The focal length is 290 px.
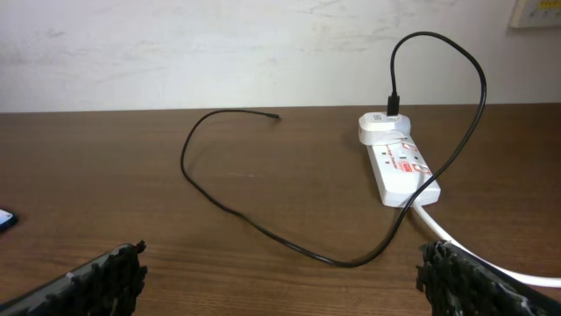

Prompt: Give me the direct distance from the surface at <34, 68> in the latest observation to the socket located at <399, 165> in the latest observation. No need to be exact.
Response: 0.78 metres.

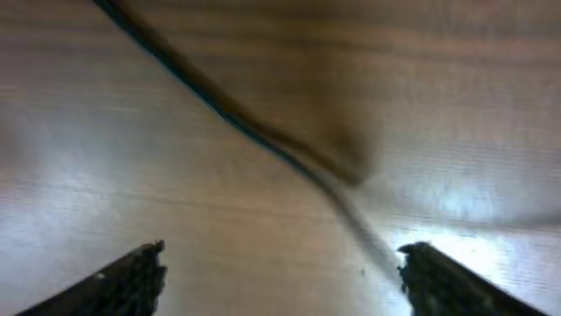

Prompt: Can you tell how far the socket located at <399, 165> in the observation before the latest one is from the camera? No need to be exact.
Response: 0.36 metres.

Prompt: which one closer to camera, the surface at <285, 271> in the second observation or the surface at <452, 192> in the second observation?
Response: The surface at <452, 192> in the second observation.

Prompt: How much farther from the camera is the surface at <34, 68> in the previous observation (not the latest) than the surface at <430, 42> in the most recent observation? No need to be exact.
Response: 0.53 metres.

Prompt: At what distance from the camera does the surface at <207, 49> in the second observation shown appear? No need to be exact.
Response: 0.12 metres.

